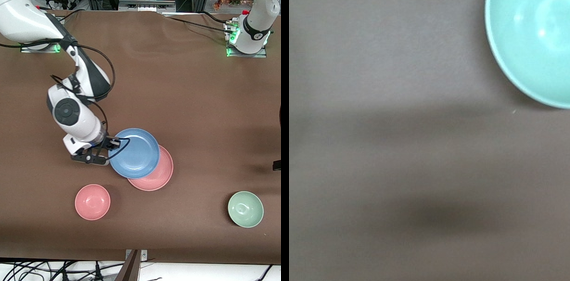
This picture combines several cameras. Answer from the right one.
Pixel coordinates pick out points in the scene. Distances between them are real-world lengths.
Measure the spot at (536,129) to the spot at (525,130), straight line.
1.1 centimeters

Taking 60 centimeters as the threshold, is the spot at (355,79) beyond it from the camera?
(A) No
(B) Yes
A

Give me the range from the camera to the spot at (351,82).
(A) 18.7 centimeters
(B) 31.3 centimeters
B

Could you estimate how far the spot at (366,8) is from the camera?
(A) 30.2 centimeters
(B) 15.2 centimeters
A

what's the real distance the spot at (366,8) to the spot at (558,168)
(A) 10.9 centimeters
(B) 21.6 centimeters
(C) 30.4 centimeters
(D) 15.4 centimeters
B

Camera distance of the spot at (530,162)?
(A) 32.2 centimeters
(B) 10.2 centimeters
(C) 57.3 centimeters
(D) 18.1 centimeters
A

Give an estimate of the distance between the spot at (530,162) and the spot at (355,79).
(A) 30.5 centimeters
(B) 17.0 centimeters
B

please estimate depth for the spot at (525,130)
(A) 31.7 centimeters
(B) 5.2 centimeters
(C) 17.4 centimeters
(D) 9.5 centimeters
A

